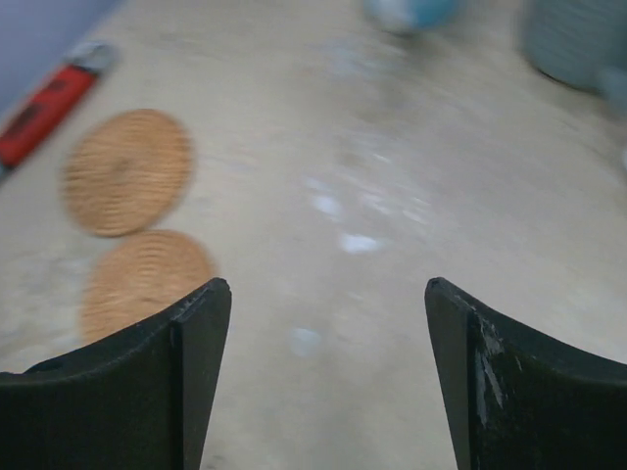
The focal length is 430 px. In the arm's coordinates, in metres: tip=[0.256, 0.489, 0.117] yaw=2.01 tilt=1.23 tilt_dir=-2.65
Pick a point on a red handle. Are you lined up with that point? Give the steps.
Red handle: at (37, 119)
Spot straight below the gripper: (356, 328)
Gap right in the image ≈ -0.255 m
Gap up in the image ≈ 0.170 m
Image right, in the arm's axes = (cos(yaw), sin(yaw)) = (cos(2.01), sin(2.01)) = (-0.425, 0.905)
Image up, in the arm's axes = (-sin(yaw), cos(yaw)) = (-0.905, -0.425)
Move = gap right * image right + gap up * image up = -0.255 * (-0.425, 0.905) + 0.170 * (-0.905, -0.425) = (-0.045, -0.303) m
Target = tip + move = (0.256, 0.489) + (-0.045, -0.303) = (0.211, 0.186) m
Length of the move = sqrt((-0.045)^2 + (-0.303)^2) = 0.306 m
Lined up (within 0.02 m)? 0.306 >= 0.02, so no
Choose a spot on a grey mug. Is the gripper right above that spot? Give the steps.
Grey mug: at (608, 46)
Spot straight below the gripper: (356, 328)
Gap right in the image ≈ 0.155 m
Gap up in the image ≈ 0.157 m
Image right, in the arm's axes = (cos(yaw), sin(yaw)) = (cos(2.01), sin(2.01)) = (-0.425, 0.905)
Image up, in the arm's axes = (-sin(yaw), cos(yaw)) = (-0.905, -0.425)
Move = gap right * image right + gap up * image up = 0.155 * (-0.425, 0.905) + 0.157 * (-0.905, -0.425) = (-0.208, 0.074) m
Target = tip + move = (0.256, 0.489) + (-0.208, 0.074) = (0.048, 0.563) m
Length of the move = sqrt((-0.208)^2 + 0.074^2) = 0.221 m
Lined up (within 0.02 m)? 0.221 >= 0.02, so no
